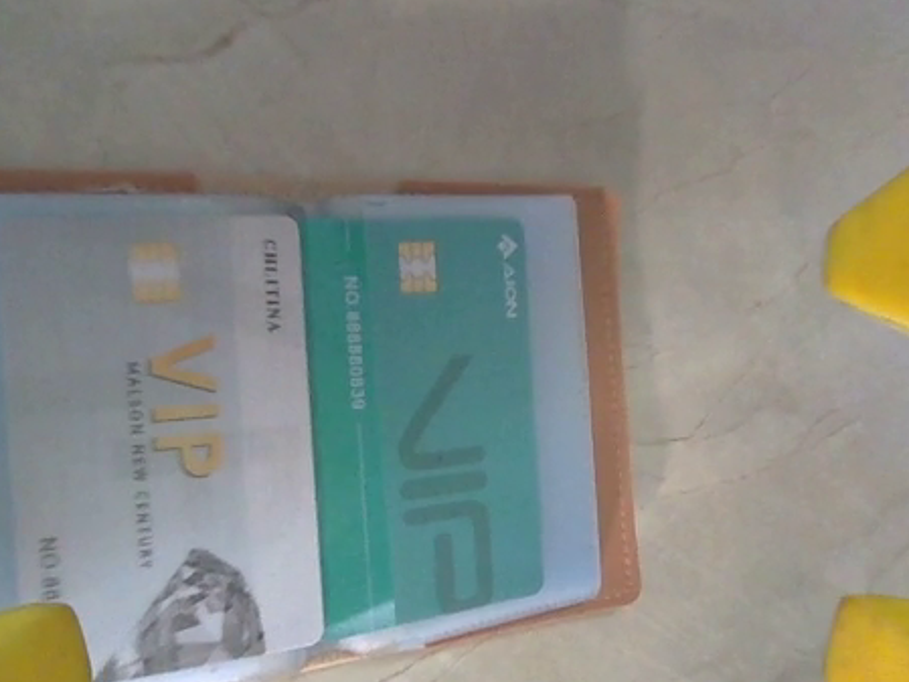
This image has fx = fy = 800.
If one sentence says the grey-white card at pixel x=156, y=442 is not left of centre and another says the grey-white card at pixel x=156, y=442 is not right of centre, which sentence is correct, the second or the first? the second
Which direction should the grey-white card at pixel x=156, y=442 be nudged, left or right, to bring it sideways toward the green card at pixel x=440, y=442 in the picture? right
